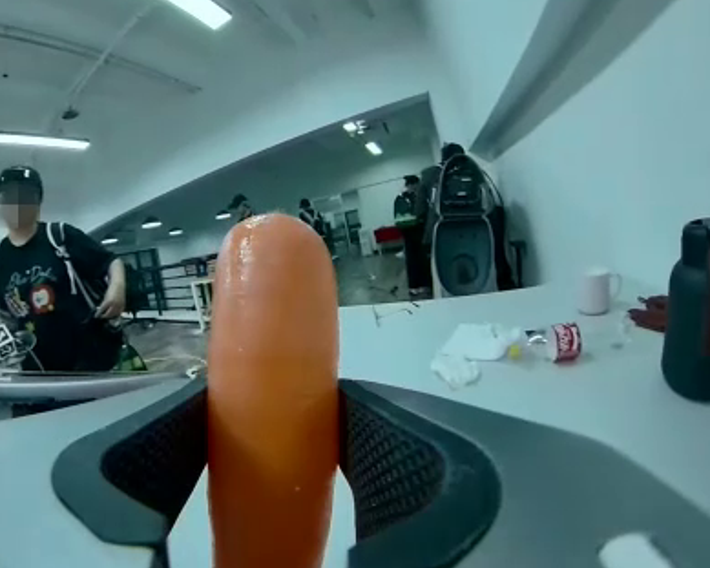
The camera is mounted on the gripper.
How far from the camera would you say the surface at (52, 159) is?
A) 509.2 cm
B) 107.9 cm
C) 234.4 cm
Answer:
C
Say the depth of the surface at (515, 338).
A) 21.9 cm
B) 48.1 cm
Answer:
B
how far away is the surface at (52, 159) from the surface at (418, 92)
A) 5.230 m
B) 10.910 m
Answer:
A
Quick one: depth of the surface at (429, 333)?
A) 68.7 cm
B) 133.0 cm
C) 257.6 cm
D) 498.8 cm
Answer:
A
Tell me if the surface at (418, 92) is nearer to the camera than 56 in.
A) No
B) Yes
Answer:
A
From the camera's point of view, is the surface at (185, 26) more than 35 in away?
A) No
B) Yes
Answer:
B
